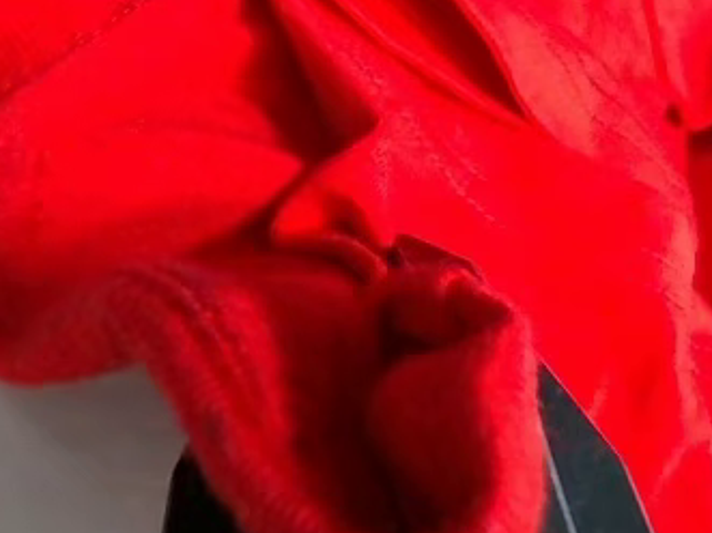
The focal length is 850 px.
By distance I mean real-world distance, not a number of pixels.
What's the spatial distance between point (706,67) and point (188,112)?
166 millimetres
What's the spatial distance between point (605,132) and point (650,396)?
54 millimetres
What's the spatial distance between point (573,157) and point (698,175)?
86 millimetres
